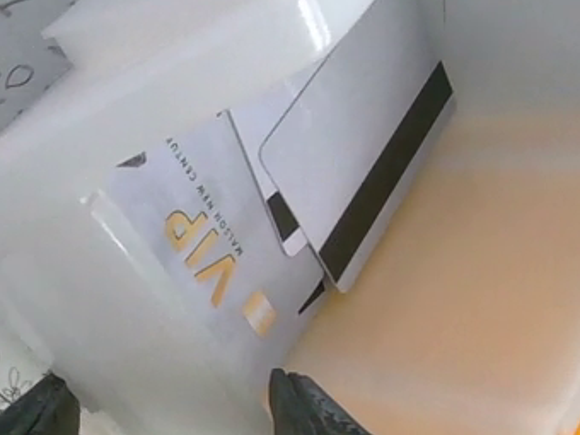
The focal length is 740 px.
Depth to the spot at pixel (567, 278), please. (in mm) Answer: It's about 192 mm away.
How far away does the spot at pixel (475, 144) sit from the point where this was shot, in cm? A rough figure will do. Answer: Depth: 24 cm.
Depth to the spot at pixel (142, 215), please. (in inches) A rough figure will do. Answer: Depth: 6 in.
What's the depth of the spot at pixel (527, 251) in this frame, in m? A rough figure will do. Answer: About 0.20 m.
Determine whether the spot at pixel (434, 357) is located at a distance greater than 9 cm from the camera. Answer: Yes.
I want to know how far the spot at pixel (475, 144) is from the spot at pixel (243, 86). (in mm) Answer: The distance is about 159 mm.
